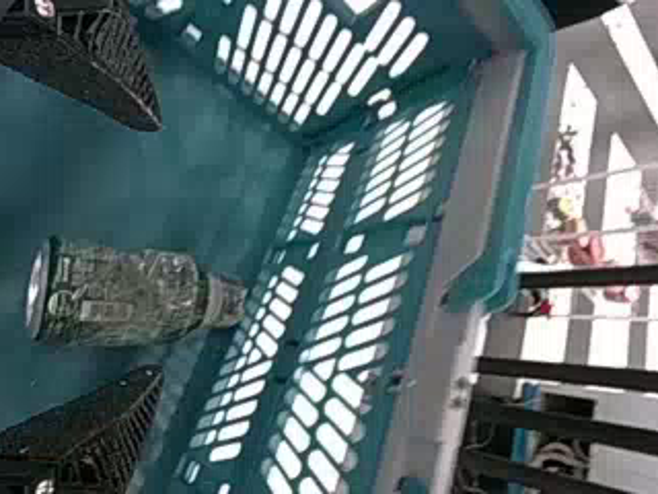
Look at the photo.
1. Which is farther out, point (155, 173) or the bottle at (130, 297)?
point (155, 173)
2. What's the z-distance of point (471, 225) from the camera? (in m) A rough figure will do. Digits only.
0.22
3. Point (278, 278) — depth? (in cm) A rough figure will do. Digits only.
35
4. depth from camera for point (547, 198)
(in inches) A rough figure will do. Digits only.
69
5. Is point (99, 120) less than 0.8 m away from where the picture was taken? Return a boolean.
true
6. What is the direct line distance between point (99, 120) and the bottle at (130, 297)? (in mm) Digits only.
147
